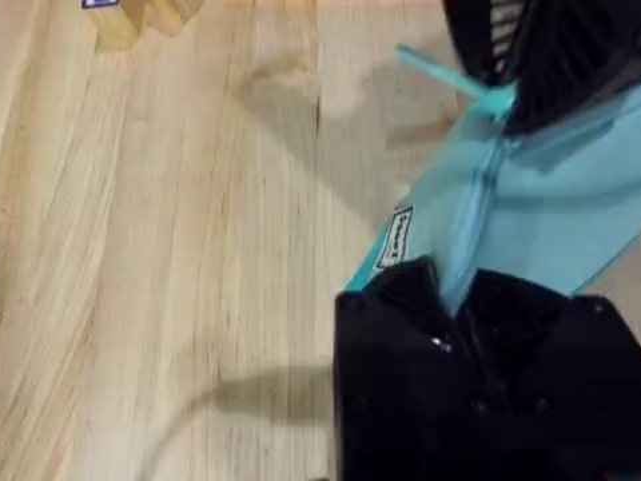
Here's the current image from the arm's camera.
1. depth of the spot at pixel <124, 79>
About 35.9 cm
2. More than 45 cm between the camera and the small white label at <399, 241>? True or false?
False
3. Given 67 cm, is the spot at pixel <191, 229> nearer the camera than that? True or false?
True
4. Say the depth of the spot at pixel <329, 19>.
About 35.2 cm
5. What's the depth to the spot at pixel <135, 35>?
About 36.8 cm
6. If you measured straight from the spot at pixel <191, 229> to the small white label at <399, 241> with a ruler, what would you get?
About 15.2 cm
